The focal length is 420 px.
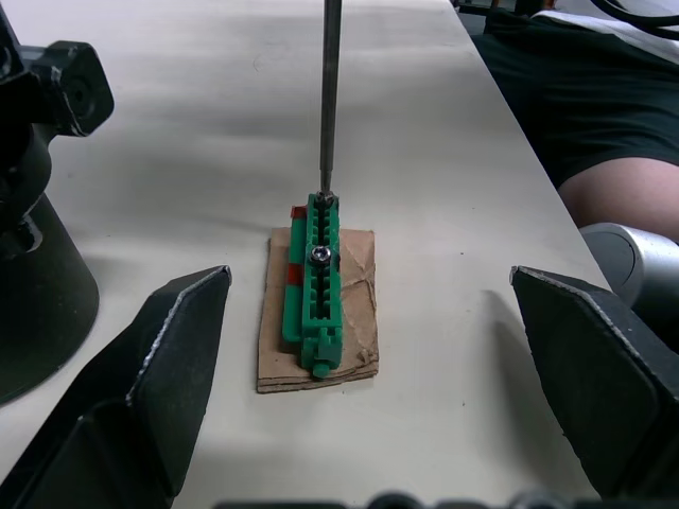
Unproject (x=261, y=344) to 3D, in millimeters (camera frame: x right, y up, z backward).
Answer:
(-17, -22, -95)

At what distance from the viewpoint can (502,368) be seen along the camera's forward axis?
9.6 cm

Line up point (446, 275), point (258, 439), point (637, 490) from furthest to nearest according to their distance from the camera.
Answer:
point (446, 275) → point (258, 439) → point (637, 490)

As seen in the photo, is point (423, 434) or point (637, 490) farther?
point (423, 434)

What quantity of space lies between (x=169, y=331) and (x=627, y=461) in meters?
0.07

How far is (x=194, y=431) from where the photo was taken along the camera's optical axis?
0.258ft

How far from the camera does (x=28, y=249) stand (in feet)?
0.25

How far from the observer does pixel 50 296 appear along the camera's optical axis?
86 mm

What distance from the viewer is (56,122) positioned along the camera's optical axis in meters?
0.07

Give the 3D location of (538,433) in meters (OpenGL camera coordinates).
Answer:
(0.043, -0.039, -0.085)

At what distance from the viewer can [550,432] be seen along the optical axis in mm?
85

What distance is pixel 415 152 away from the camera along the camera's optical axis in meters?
0.16

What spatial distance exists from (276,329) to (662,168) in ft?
1.52

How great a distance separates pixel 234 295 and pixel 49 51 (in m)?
0.06

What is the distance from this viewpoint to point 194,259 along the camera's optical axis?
0.380 ft

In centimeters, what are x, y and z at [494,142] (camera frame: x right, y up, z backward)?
(6.4, 4.3, -16.5)

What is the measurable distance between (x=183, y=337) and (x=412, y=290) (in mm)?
61

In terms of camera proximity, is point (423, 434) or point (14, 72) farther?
point (423, 434)

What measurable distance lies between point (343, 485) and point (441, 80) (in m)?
0.19

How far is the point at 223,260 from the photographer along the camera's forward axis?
0.379 feet

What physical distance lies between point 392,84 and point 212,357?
0.16 m

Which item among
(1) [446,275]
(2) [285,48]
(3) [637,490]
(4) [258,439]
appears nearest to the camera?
(3) [637,490]
